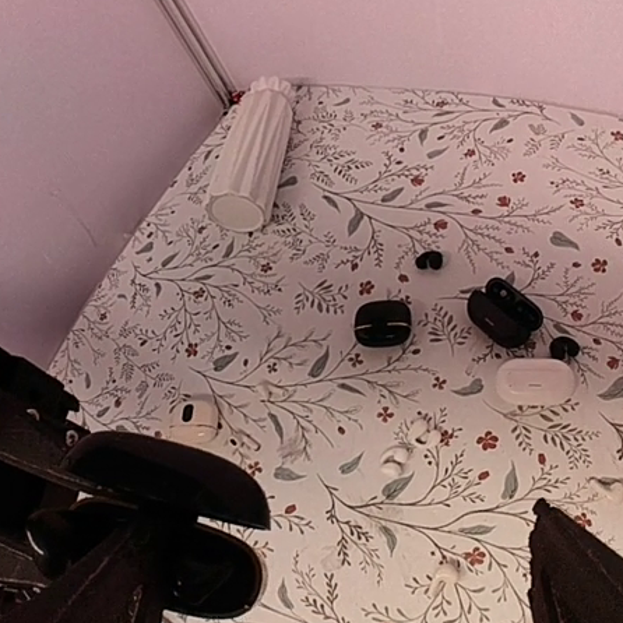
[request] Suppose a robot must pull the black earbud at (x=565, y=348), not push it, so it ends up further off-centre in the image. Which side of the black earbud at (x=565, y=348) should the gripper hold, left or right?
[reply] Right
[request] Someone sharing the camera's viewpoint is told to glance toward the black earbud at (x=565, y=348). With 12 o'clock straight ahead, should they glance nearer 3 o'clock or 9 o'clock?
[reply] 3 o'clock
